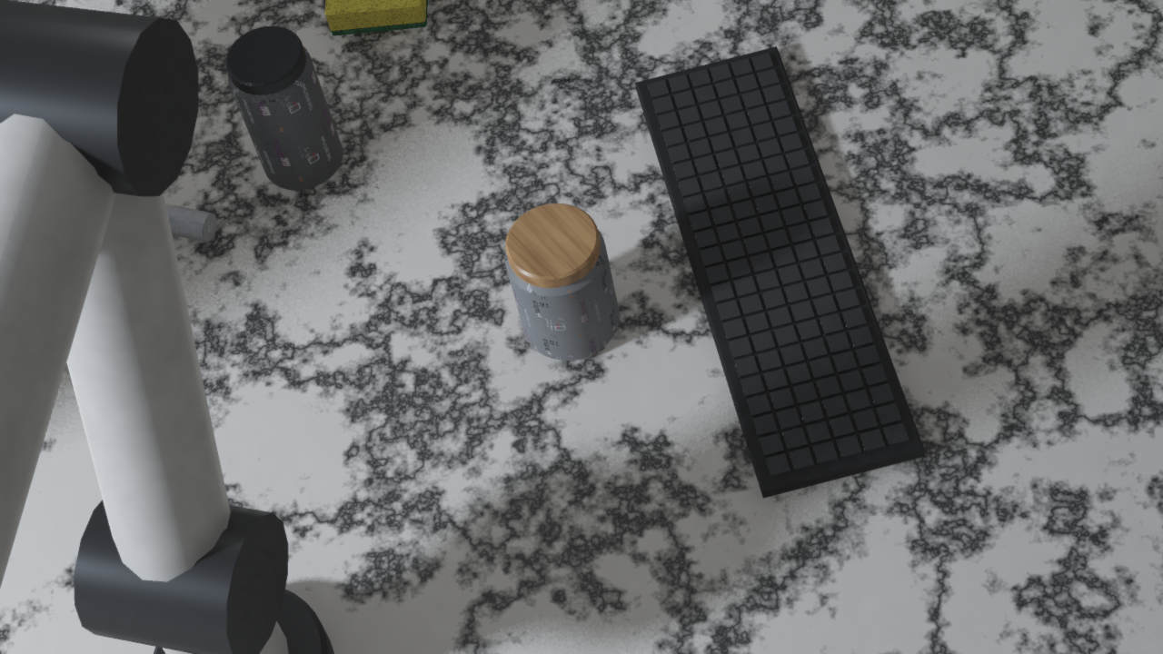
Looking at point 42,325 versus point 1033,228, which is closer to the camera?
point 42,325

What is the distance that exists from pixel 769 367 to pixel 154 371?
1.859 feet

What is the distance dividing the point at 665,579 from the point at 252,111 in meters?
0.536

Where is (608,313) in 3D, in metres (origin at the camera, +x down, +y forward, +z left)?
(-0.011, 1.774, -0.022)

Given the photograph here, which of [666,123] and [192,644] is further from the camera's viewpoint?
[666,123]

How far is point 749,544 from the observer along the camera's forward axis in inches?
66.33

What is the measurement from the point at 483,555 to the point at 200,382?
365mm

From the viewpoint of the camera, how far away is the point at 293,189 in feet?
6.337

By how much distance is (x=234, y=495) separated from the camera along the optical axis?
5.811 ft

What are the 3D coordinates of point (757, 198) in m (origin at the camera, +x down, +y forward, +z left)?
(-0.108, 1.847, -0.148)

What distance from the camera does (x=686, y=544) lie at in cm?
169.2

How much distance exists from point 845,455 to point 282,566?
1.465 ft

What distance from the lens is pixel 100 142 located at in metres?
1.223

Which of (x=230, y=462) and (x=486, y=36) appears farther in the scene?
(x=486, y=36)

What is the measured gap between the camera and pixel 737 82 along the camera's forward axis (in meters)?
1.921

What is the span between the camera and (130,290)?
1325mm

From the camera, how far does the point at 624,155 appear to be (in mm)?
1913

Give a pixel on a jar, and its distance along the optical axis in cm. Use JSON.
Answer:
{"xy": [561, 282], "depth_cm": 170.9}
